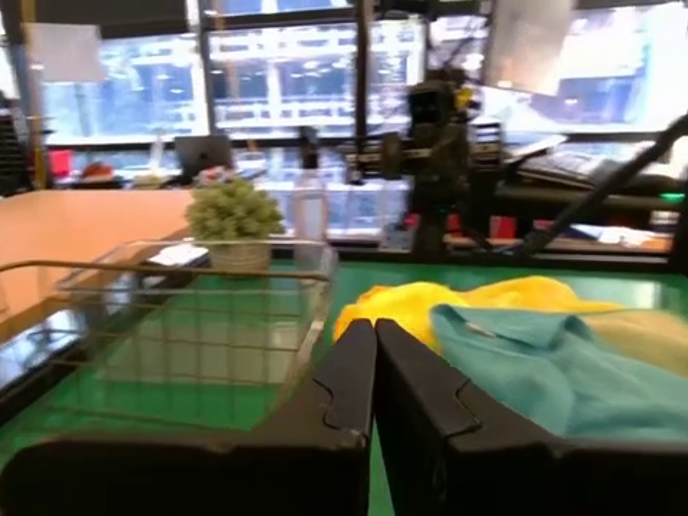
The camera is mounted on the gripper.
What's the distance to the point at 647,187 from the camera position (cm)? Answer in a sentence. From the lens, the point at 647,187 is about 94.5 cm away.
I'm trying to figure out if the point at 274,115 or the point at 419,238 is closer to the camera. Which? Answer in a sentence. Weighing the point at 274,115 against the point at 419,238 for camera distance, the nearer is the point at 419,238.
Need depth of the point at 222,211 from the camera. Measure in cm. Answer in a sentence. The distance between the lens and the point at 222,211 is 68.1 cm.
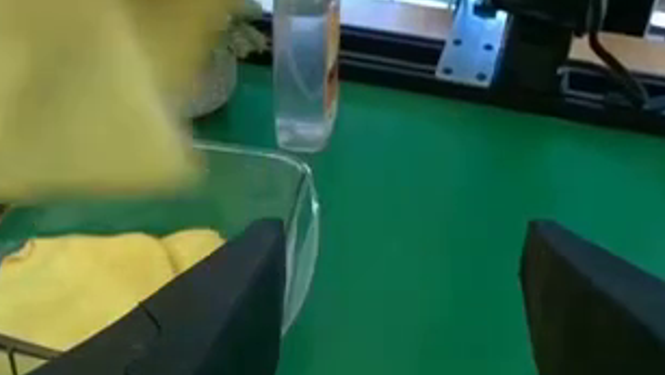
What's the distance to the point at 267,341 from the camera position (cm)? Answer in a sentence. From the lens, the point at 267,341 is about 9.5 cm away.
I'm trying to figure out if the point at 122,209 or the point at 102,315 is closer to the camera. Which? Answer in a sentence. Weighing the point at 122,209 against the point at 102,315 for camera distance, the nearer is the point at 102,315.
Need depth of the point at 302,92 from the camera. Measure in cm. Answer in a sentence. The distance between the lens and the point at 302,92 is 54.5 cm.
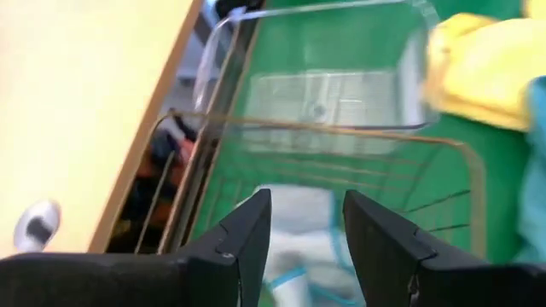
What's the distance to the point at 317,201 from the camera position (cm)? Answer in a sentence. From the lens, the point at 317,201 is about 31.8 cm away.
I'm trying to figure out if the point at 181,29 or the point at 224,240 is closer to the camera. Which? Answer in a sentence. Weighing the point at 181,29 against the point at 224,240 for camera distance, the nearer is the point at 224,240.
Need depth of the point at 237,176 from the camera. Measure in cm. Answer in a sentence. The distance between the lens and the point at 237,176 is 37.3 cm.
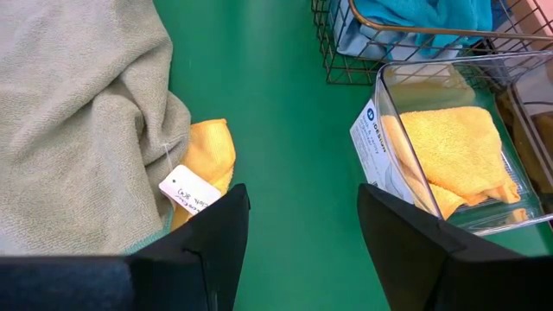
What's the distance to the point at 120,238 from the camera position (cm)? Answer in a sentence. From the lens, the point at 120,238 is about 22.3 cm away.
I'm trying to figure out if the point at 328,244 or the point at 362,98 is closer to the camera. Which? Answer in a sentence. Weighing the point at 328,244 against the point at 362,98 for camera distance, the nearer is the point at 328,244.
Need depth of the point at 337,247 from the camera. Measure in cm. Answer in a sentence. The distance between the lens and the point at 337,247 is 28.7 cm.
